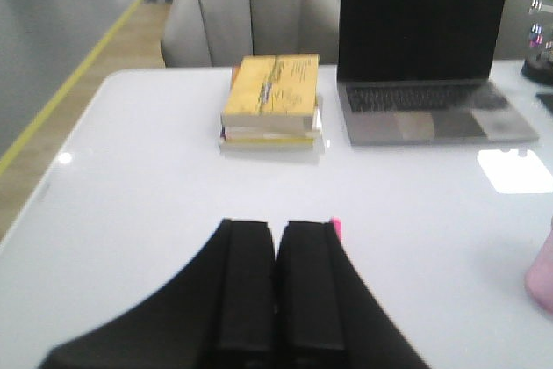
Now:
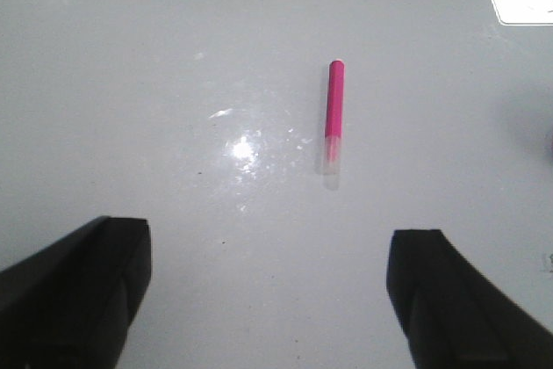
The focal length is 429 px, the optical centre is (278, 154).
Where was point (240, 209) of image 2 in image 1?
hidden
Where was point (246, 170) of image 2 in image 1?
hidden
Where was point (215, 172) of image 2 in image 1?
hidden
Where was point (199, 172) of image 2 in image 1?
hidden
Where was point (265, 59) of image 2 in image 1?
[276, 220]
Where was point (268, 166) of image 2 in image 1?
hidden
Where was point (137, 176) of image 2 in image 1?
hidden
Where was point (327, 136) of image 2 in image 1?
hidden
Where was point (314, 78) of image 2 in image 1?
hidden
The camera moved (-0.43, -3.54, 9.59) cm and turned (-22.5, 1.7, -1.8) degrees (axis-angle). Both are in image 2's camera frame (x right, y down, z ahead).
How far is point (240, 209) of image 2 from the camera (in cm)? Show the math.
Match in image 1: hidden, so can't triangulate
Depth ~ 38.6 cm
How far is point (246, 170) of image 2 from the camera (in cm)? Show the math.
Match in image 1: hidden, so can't triangulate
Depth ~ 40.6 cm
